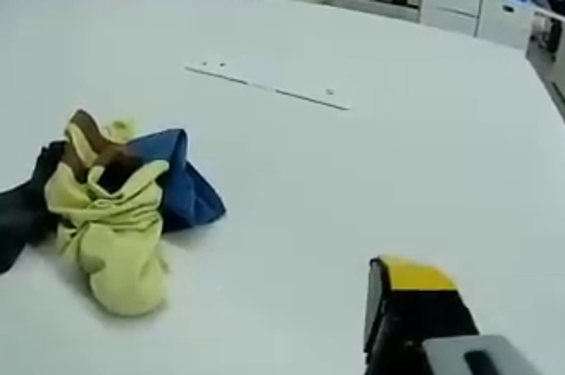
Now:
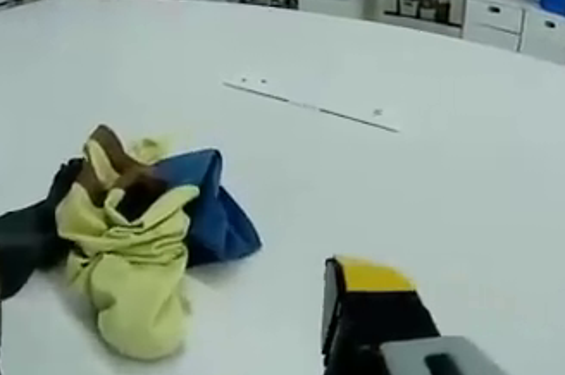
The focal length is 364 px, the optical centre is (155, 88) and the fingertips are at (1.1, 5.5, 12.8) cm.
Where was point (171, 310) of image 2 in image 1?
[152, 271]
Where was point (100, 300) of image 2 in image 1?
[90, 264]
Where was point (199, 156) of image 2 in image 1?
[166, 135]
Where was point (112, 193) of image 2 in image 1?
[94, 170]
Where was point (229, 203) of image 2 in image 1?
[195, 176]
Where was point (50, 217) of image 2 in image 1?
[38, 195]
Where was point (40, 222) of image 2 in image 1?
[27, 201]
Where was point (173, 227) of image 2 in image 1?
[148, 198]
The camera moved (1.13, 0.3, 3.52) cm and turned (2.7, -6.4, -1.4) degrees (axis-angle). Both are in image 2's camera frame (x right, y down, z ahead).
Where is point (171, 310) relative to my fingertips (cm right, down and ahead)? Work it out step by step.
Match in image 1: (152, 271)
Lens distortion: too large to triangulate
Estimated depth ~ 21.2 cm
Right of the camera ~ 1.1 cm
Down from the camera ~ 14.9 cm
From the fingertips = (right, down, depth) - fingertips = (1.1, 14.9, 21.2) - (1.1, 5.5, 12.8) = (0.0, 9.4, 8.4) cm
Between the fingers? no
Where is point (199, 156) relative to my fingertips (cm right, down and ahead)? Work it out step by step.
Match in image 1: (166, 135)
Lens distortion: small
Without the rotation = (166, 135) rotated by (-2.7, 6.4, 1.4) degrees = (206, 154)
Parallax in x = 206 - 199 = 7 px, too small to triangulate
Estimated depth ~ 33.2 cm
Right of the camera ~ 4.1 cm
Down from the camera ~ 6.4 cm
From the fingertips = (right, down, depth) - fingertips = (4.1, 6.4, 33.2) - (1.1, 5.5, 12.8) = (3.0, 0.9, 20.4) cm
Between the fingers? no
